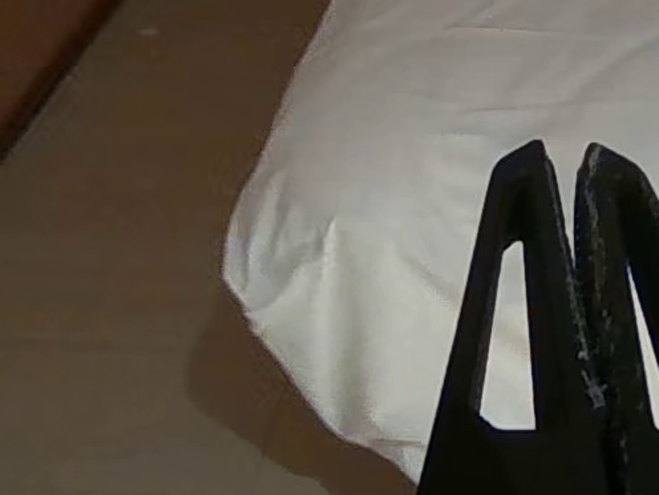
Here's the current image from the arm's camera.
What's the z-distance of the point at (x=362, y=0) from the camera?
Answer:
It's about 0.634 meters away.
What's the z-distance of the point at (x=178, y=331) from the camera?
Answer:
It's about 1.169 meters away.
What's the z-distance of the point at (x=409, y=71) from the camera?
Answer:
It's about 0.553 meters away.
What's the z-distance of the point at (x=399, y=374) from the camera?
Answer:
It's about 0.582 meters away.
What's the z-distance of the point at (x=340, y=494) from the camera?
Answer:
It's about 0.969 meters away.
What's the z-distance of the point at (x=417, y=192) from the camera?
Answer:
It's about 0.510 meters away.
